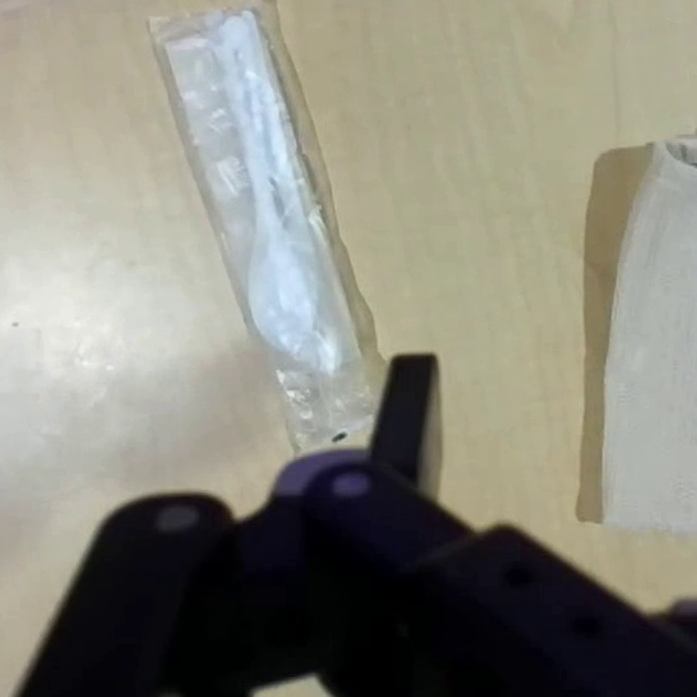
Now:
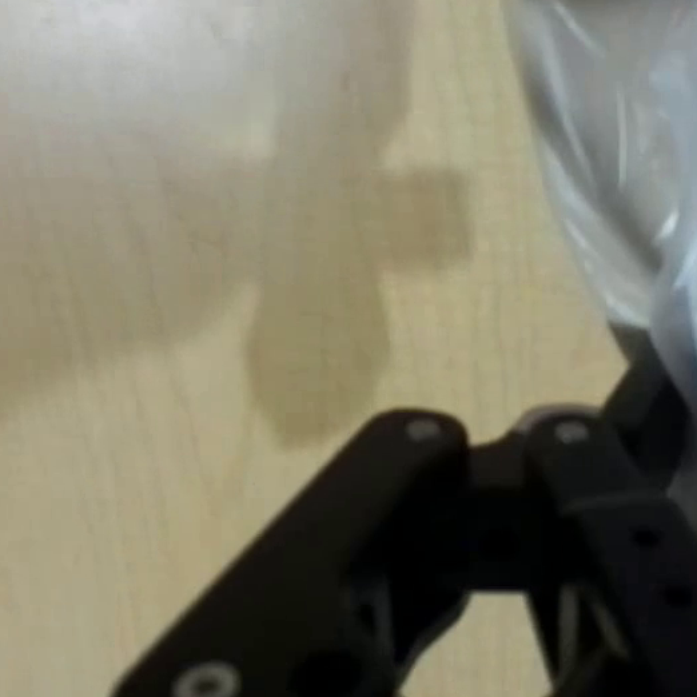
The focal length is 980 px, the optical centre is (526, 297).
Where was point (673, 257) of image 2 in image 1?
hidden
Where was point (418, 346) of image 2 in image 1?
hidden
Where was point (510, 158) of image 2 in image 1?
hidden
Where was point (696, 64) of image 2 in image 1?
hidden
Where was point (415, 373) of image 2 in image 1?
hidden
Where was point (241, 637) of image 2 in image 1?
on the gripper
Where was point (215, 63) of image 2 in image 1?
hidden
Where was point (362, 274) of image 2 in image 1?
hidden
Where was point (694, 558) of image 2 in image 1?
on the gripper
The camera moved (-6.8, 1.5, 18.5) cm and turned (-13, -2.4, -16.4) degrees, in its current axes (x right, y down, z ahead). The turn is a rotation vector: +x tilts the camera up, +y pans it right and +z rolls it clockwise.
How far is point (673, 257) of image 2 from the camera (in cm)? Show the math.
Same point in image 1: hidden, so can't triangulate
Estimated depth ≈ 15.3 cm
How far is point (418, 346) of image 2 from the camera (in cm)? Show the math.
Same point in image 1: hidden, so can't triangulate
Estimated depth ≈ 32.1 cm
